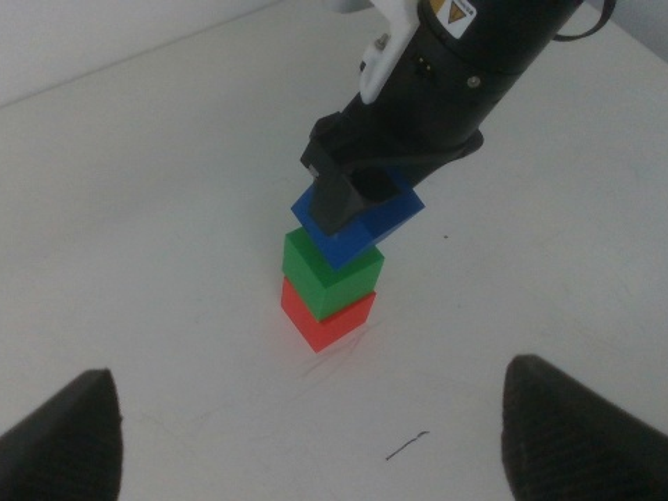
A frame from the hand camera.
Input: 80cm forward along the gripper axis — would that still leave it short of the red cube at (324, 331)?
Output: no
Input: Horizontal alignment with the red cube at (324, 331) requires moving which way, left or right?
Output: right
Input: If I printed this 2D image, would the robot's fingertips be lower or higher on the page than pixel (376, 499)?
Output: higher
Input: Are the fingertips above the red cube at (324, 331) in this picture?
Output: no
